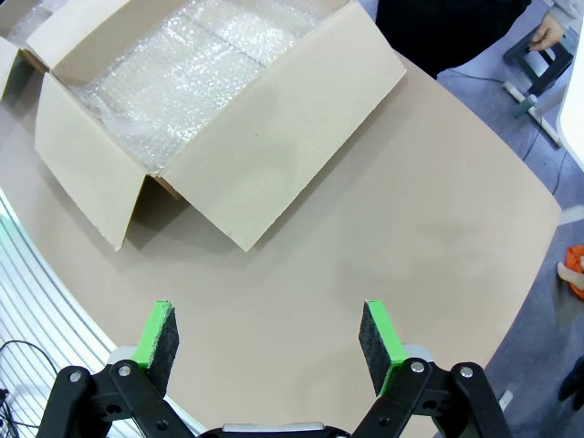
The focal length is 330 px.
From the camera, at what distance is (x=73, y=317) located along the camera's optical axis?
506 millimetres

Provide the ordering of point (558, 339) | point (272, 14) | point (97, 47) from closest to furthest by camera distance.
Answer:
point (97, 47), point (272, 14), point (558, 339)

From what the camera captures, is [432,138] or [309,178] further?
[432,138]

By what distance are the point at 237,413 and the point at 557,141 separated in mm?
2082

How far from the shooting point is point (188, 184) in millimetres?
320

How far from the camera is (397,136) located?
17.11 inches

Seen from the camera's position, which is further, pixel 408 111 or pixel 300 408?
pixel 408 111

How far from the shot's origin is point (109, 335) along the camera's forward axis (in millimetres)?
369

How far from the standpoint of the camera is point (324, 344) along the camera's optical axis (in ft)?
1.252

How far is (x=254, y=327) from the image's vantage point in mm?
381

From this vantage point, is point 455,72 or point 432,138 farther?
point 455,72

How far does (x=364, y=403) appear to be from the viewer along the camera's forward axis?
37.0cm

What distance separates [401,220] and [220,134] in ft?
0.818

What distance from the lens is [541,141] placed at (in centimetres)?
147.0

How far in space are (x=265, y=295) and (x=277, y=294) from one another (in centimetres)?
1.5

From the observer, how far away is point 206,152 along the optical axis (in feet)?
1.053

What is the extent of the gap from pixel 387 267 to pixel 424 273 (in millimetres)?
53

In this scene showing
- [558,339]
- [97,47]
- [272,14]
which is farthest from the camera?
[558,339]

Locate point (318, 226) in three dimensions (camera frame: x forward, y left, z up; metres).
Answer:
(0.406, -0.032, -0.001)

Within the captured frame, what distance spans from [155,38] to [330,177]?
1.156 feet

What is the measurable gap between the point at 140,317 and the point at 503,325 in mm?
500

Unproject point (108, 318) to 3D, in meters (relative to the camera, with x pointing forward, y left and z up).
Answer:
(0.372, 0.240, -0.122)

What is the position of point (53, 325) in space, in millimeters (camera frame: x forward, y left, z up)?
(499, 462, -193)
